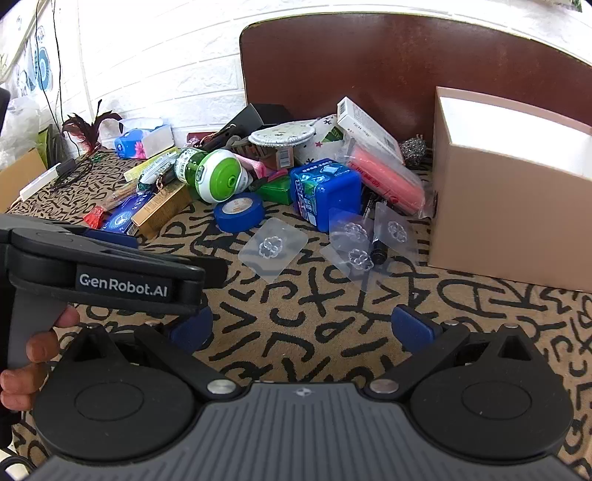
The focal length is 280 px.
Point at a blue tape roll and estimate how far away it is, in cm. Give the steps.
Location: (241, 212)
Opposite edges: (216, 222), (262, 204)
Size in the image = √((262 − 216)² + (222 − 204)²) = 49 px
Real size ≈ 5.5 cm
Depth = focal length × real size / size in the image = 280 × 5.5 / 49 = 31.4 cm
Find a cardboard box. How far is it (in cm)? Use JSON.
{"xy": [513, 166], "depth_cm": 14.6}
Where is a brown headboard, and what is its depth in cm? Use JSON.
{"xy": [389, 62], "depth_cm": 35.5}
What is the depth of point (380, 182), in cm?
27.7
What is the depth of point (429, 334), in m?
0.094
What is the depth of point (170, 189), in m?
0.321
